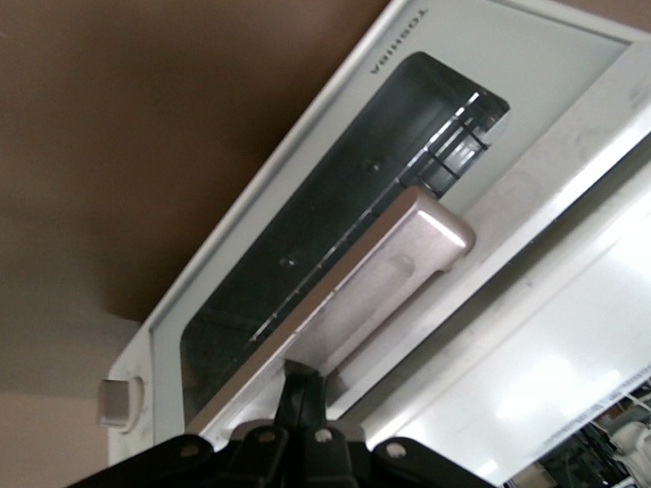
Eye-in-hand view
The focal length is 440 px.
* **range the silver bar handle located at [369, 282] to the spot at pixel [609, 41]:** 0.12m
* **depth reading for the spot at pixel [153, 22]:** 0.23m
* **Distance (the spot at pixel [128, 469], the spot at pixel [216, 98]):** 0.22m
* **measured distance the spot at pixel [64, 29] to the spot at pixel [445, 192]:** 0.20m
